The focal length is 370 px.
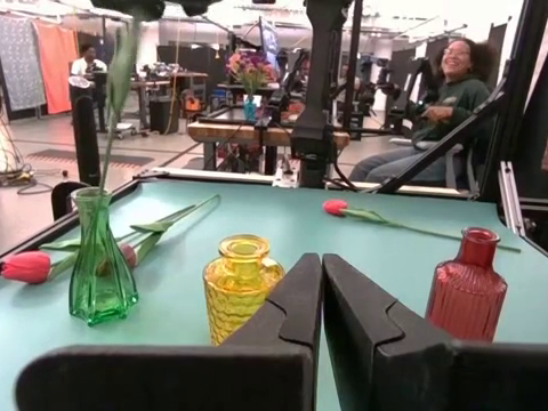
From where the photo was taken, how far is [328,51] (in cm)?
67.8

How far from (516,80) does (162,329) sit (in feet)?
2.394

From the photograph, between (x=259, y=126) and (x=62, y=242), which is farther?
(x=259, y=126)

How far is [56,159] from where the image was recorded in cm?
431.1

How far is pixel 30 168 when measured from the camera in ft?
12.549

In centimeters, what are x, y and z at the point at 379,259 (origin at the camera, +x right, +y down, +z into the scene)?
(15.1, 7.8, 52.3)

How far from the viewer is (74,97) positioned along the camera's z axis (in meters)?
2.447

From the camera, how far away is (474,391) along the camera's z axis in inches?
1.38

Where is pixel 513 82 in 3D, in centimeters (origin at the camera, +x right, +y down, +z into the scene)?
(44.8, -23.0, 66.9)

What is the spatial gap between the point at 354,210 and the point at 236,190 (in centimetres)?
25.8

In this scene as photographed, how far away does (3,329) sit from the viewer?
0.361 m

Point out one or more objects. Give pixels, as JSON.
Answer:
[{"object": "green-stemmed flower", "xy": [119, 79]}, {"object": "green glass vase", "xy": [99, 257]}]

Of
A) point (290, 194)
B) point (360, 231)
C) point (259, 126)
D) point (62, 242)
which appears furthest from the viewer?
point (259, 126)

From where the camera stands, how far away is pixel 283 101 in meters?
1.877

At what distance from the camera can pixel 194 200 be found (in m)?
0.727

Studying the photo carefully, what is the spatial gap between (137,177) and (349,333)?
0.806m

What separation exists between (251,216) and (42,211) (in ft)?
9.375

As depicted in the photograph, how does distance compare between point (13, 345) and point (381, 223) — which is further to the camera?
point (381, 223)
